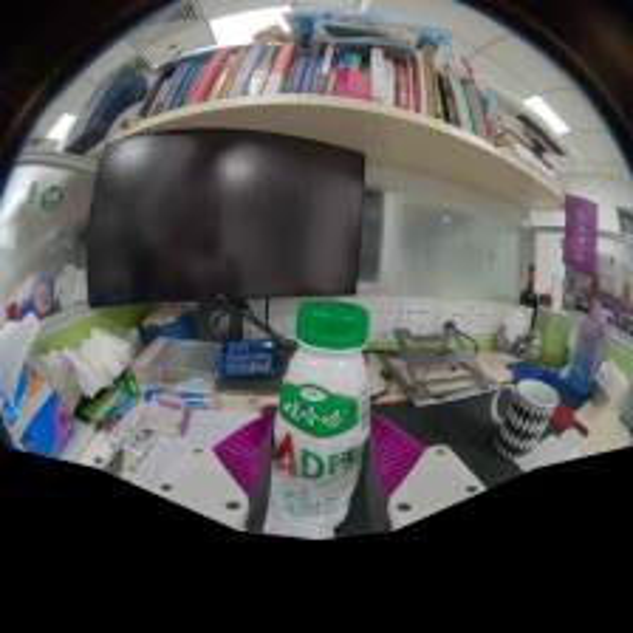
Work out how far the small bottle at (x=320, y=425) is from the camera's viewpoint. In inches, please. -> Its depth is about 4.0 inches.
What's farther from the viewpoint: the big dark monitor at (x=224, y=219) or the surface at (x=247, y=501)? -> Farther: the big dark monitor at (x=224, y=219)
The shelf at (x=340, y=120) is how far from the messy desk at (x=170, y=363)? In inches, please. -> Around 19.5 inches.
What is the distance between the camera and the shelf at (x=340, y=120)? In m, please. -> The camera is 0.313 metres from the shelf at (x=340, y=120).
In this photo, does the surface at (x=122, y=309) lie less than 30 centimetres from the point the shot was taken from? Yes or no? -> no
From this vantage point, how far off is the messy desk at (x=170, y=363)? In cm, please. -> Maybe 35.3 centimetres.
